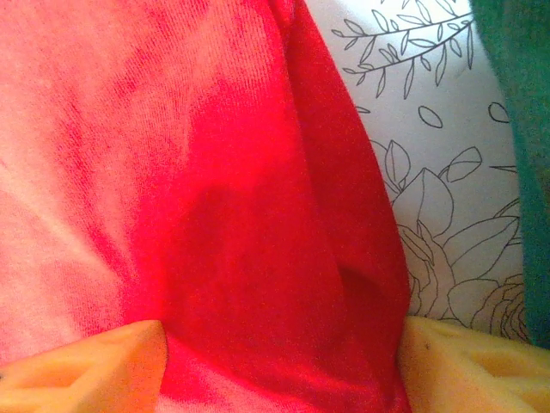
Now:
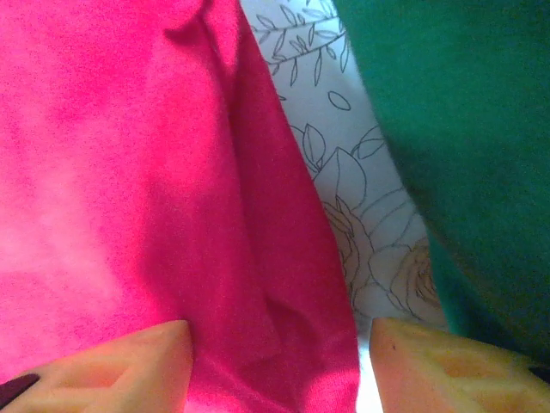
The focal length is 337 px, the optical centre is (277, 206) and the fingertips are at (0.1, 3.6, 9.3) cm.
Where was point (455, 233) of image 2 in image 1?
out of view
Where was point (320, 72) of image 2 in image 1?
[411, 84]
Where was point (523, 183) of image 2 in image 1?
out of view
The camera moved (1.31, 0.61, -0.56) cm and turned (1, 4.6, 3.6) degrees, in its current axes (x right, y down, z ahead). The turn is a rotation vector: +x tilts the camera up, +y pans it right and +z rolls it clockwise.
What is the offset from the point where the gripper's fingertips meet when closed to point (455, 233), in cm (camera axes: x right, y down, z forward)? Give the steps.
In image 1: out of view, so can't triangulate
Depth by eye ~ 8.6 cm
Right of the camera = (x - centre x) * depth / focal length = (455 - 277) * 8.6 / 337 = 4.5 cm
Down from the camera = (y - centre y) * depth / focal length = (233 - 206) * 8.6 / 337 = 0.7 cm
Offset = (right, down, depth) - fingertips = (4.5, 0.7, 8.6) - (0.1, 3.6, 9.3) = (4.4, -2.9, -0.7) cm
Would closing now pinch that exact spot? no
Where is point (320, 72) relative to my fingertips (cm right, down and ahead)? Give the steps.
In image 1: (411, 84)
Lens distortion: small
Without the rotation = (411, 84) rotated by (-1, -4.6, -3.6) degrees = (372, 87)
Disparity in x = 372 - 320 = 52 px
Pixels from centre = 372 - 277 = 95 px
Depth = (focal length * move right - pixels from centre * move ahead) / disparity = (337 * 1.31 - 95 * (-0.56)) / 52 = (441.47 - (-53.2)) / 52 = 494.67 / 52 = 9.5 cm
Right of the camera = (x - centre x) * depth / focal length = (320 - 277) * 9.5 / 337 = 1.2 cm
Down from the camera = (y - centre y) * depth / focal length = (72 - 206) * 9.5 / 337 = -3.8 cm
Offset = (right, down, depth) - fingertips = (1.2, -3.8, 9.5) - (0.1, 3.6, 9.3) = (1.1, -7.4, 0.2) cm
Would closing now pinch that exact spot? no
